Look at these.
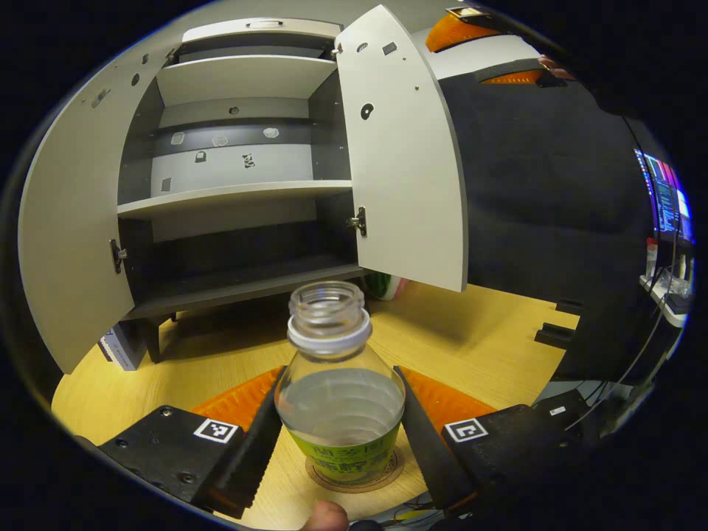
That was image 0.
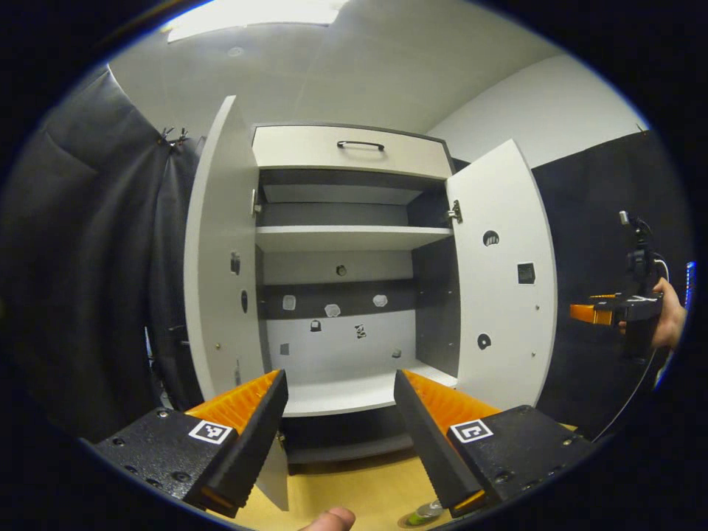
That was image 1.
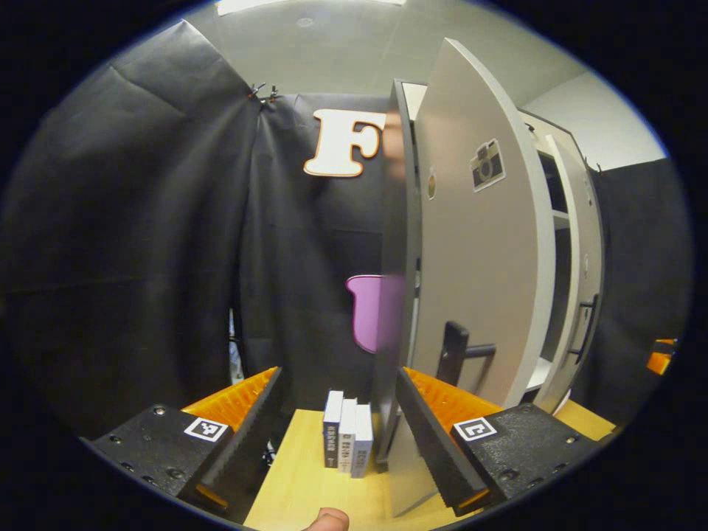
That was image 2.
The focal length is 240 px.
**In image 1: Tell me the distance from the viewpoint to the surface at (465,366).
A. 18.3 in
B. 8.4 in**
A

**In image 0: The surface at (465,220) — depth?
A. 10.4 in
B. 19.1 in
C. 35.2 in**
A

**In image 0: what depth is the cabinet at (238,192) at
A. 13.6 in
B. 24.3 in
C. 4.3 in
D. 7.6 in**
A

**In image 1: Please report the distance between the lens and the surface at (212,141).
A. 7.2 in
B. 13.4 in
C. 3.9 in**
A

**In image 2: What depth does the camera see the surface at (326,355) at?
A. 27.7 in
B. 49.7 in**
A

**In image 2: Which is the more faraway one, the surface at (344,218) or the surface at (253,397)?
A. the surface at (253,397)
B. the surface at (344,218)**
B

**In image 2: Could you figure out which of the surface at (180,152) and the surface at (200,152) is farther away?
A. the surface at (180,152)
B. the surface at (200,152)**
B

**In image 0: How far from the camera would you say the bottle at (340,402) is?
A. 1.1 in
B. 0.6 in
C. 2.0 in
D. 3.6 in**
D

